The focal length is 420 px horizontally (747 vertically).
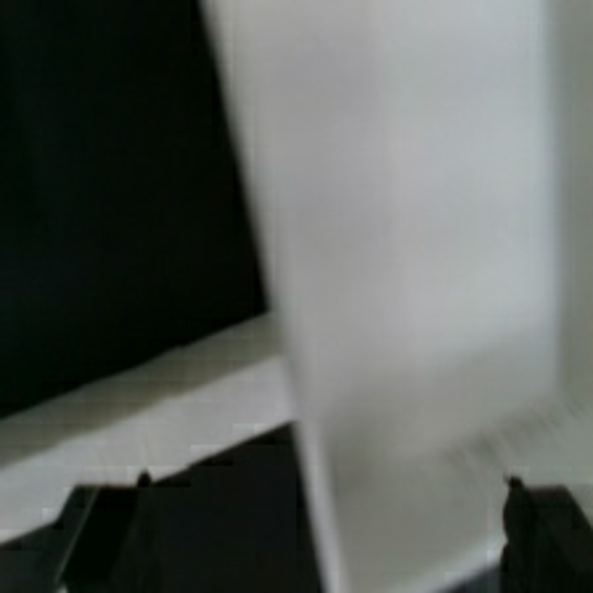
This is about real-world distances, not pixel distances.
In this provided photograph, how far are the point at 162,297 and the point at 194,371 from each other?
0.095ft

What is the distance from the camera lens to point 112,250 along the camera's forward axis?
7.82 inches

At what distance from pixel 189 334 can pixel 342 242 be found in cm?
12.0

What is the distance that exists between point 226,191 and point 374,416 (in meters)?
0.105

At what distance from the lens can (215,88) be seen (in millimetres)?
191

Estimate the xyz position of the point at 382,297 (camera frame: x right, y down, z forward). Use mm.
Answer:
(24, 1, 121)

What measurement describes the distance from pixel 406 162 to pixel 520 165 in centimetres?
3.3

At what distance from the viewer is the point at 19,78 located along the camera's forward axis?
0.585ft

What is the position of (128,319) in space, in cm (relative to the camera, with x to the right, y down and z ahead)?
(-8.5, 0.8, 20.6)

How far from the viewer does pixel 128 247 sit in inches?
7.85

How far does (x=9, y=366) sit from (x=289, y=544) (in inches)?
6.08

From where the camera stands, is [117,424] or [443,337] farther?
[117,424]

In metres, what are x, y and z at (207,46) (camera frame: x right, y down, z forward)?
(-0.041, -0.062, 0.187)

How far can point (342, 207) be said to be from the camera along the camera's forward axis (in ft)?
0.376

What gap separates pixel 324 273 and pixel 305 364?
0.016m

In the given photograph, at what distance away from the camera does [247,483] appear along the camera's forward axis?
0.763 ft

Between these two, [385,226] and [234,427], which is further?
[234,427]

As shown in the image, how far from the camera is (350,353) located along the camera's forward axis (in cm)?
12.3

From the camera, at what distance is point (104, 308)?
8.01 inches

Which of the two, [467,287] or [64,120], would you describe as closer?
[467,287]

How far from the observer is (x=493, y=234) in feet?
0.399
